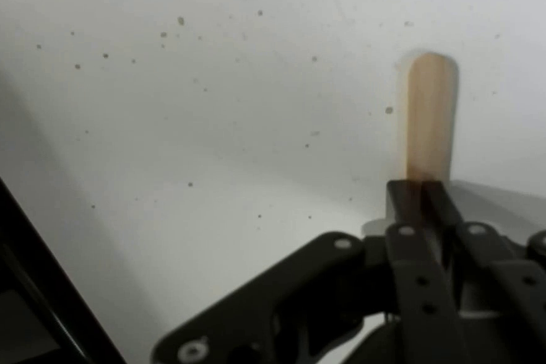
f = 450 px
1. I want to know how far the pale tan wooden fork located at 431,113 is from the camera. (in cm) Round it. Leave out the unit.
16
2. Estimate the actual length of the pale tan wooden fork located at 431,113. (in cm) Round it. Leave out the unit.
5
